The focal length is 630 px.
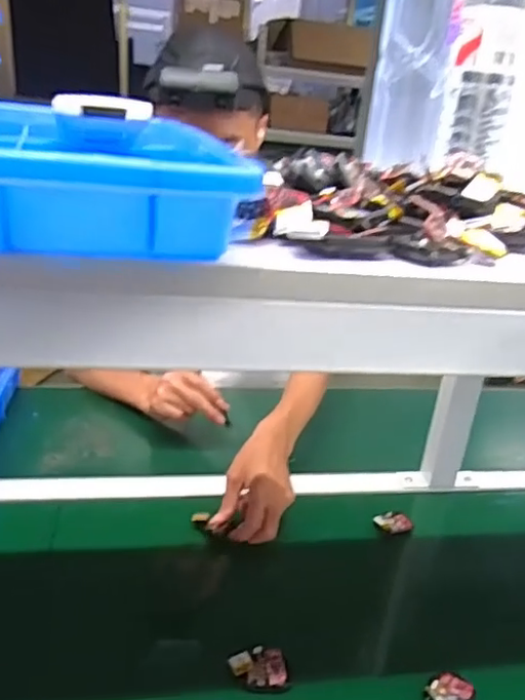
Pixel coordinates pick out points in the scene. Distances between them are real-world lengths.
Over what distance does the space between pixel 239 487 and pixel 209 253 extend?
1.617 ft

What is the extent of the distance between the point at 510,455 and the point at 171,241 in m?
1.32

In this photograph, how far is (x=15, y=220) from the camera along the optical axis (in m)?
0.28

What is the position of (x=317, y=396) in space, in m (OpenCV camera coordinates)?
(0.079, 0.069, 0.899)

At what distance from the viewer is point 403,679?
57.5cm

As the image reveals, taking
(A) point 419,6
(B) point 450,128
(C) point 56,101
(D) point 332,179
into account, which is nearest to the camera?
(C) point 56,101

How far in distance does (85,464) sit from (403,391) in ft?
1.49

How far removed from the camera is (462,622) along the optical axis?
3.005 ft

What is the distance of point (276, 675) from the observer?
1.807 ft

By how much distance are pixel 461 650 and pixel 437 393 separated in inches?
16.00

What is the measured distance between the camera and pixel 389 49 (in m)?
0.55

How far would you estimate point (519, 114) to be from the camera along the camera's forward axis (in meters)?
0.72

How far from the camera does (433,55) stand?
539mm

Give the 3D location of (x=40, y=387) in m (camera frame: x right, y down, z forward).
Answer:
(-0.353, 0.063, 1.017)

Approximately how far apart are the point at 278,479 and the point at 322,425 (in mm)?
201

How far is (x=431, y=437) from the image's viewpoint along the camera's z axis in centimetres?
85.9

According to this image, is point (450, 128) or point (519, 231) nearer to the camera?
point (519, 231)

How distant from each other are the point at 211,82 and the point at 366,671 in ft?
2.89

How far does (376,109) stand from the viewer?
57.3cm

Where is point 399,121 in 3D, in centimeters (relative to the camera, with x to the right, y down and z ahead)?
(11.9, -19.5, 56.6)

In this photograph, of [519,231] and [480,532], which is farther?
[480,532]

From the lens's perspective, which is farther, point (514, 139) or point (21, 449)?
point (21, 449)

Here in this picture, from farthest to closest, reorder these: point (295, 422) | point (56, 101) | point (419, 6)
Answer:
point (295, 422)
point (419, 6)
point (56, 101)
